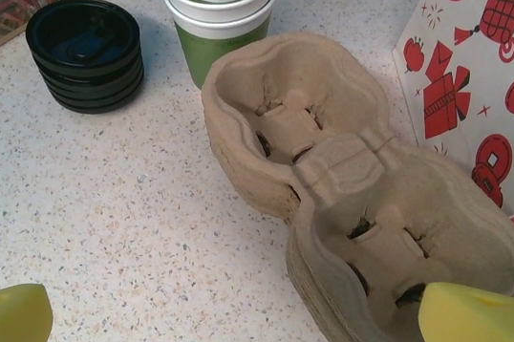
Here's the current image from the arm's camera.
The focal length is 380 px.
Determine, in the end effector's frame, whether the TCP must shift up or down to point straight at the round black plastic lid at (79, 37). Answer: In gripper coordinates, pointing straight at the round black plastic lid at (79, 37) requires the gripper to move up.
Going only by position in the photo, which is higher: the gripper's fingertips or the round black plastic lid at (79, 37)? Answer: In the photo, the round black plastic lid at (79, 37) appears higher than the gripper's fingertips.
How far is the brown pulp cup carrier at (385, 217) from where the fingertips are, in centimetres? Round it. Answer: About 17 centimetres from the brown pulp cup carrier at (385, 217).
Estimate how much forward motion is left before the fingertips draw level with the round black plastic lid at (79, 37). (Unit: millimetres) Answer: 277 millimetres from the fingertips.
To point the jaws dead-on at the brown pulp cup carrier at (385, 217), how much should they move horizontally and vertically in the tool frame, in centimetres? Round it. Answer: The sideways and vertical offset from the gripper's axis to the brown pulp cup carrier at (385, 217) is 10 centimetres to the right and 6 centimetres down.
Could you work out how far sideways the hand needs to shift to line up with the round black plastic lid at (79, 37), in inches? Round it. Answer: My estimate is 5 inches to the left.
